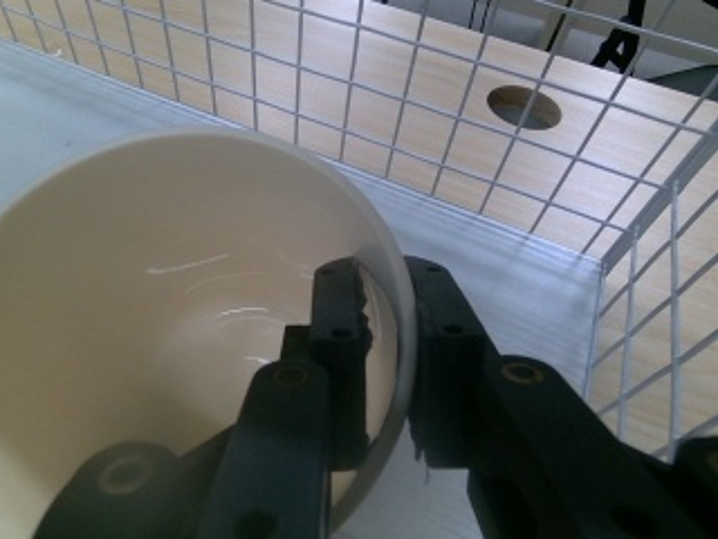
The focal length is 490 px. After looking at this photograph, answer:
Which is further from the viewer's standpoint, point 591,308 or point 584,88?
point 584,88

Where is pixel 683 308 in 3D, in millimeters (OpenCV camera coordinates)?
(155, 19, 240)

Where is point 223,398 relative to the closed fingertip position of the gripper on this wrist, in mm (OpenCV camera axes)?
(-49, 38, 51)

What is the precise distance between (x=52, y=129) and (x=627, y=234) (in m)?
0.285

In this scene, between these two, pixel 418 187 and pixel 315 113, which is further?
pixel 315 113

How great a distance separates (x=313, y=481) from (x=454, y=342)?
0.111 feet

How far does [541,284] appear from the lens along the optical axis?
0.219 metres

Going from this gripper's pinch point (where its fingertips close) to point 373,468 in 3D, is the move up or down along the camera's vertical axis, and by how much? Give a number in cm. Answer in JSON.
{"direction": "down", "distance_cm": 2.6}

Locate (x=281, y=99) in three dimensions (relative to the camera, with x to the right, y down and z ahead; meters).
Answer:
(-0.049, -0.106, 0.304)

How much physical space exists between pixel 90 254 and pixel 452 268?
0.471ft

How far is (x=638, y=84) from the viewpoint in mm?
374

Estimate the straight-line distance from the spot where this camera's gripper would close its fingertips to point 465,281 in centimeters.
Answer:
11.0

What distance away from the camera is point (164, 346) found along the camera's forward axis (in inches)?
6.69

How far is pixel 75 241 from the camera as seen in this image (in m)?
0.131

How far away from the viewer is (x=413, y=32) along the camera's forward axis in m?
0.383

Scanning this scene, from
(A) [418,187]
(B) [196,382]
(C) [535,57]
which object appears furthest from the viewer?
(C) [535,57]

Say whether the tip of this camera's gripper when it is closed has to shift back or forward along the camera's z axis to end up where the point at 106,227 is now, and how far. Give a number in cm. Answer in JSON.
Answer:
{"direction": "forward", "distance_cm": 2.6}

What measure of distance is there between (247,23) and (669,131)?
0.308 meters

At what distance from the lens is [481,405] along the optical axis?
0.242 ft

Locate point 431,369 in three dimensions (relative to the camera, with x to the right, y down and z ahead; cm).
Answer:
(1.1, 1.6, 7.8)

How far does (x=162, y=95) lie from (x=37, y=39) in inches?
5.08

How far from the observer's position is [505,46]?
38.8cm

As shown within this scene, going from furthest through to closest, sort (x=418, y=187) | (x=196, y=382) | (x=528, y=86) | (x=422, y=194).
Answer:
(x=528, y=86) → (x=418, y=187) → (x=422, y=194) → (x=196, y=382)

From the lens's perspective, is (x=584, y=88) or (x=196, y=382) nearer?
(x=196, y=382)

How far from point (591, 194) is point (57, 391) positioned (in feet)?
0.907

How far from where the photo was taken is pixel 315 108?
11.89 inches

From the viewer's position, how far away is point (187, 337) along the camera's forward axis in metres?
0.173
